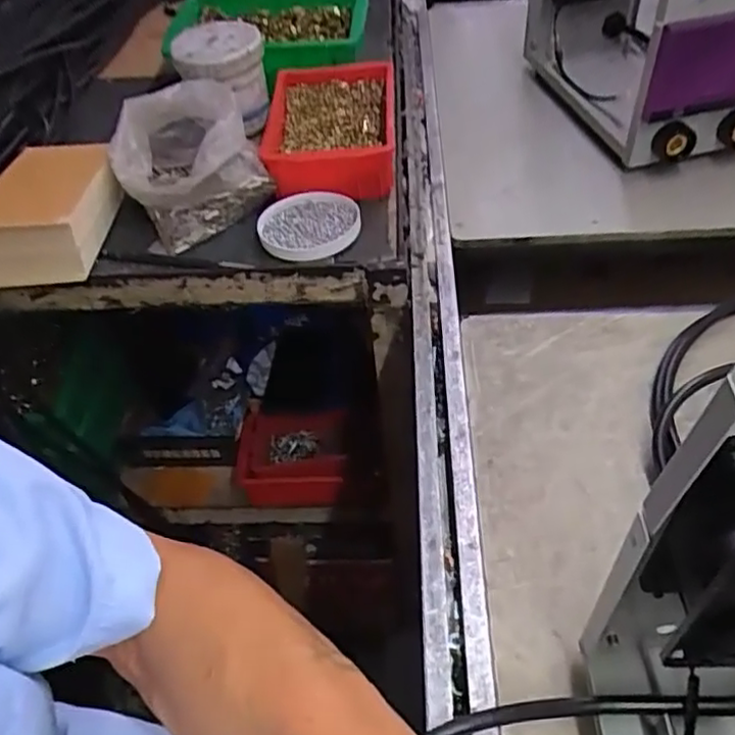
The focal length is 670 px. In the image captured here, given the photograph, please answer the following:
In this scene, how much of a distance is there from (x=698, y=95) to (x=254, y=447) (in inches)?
25.90

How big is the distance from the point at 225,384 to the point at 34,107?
0.42 meters

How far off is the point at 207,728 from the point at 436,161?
0.59 m

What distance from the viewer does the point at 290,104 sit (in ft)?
2.40

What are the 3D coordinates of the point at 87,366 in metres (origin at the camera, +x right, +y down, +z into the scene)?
(-0.388, -0.001, 0.923)

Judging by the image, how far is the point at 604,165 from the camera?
799 mm

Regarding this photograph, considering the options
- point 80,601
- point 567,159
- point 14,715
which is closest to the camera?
point 14,715

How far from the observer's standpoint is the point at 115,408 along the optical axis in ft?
3.06

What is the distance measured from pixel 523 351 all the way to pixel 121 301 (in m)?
0.37

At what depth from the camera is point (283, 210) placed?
0.66 meters

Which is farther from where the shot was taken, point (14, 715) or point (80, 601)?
point (80, 601)

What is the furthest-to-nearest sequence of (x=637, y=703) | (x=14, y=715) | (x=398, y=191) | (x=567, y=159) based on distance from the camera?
(x=567, y=159) > (x=398, y=191) > (x=637, y=703) > (x=14, y=715)

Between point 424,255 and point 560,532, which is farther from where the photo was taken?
point 424,255

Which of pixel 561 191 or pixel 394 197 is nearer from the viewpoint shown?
pixel 394 197

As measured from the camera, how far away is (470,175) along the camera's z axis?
0.78 m

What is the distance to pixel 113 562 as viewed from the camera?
0.29 metres

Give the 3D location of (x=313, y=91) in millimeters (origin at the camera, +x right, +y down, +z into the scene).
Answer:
(-58, -301, 728)

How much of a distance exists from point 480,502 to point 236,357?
0.64 m

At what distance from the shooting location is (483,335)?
1.827 ft

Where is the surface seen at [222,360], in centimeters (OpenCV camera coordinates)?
(-22.0, -1.0, 100.9)

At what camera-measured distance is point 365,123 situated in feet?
2.31

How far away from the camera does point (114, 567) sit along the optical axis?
0.29 m

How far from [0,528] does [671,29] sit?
61.2cm
